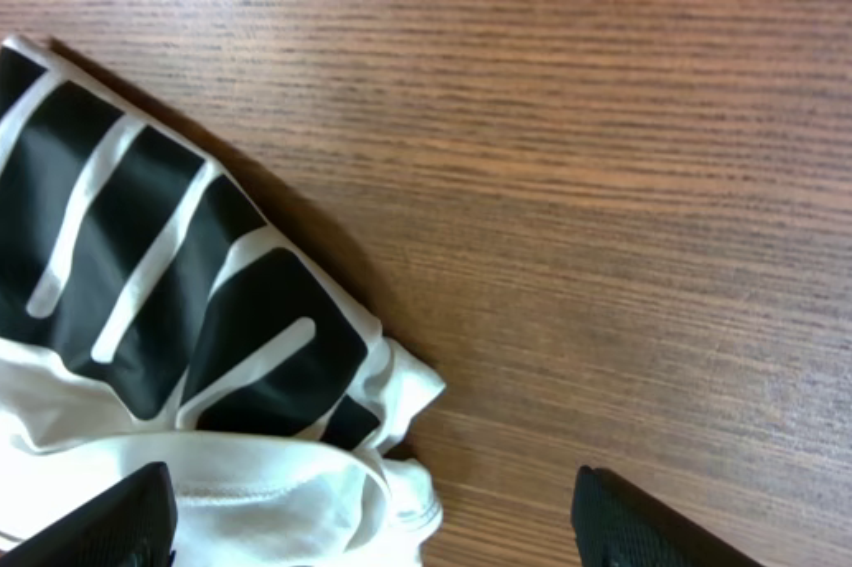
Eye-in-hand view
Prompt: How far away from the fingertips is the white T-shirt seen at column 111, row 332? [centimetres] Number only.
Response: 11.5

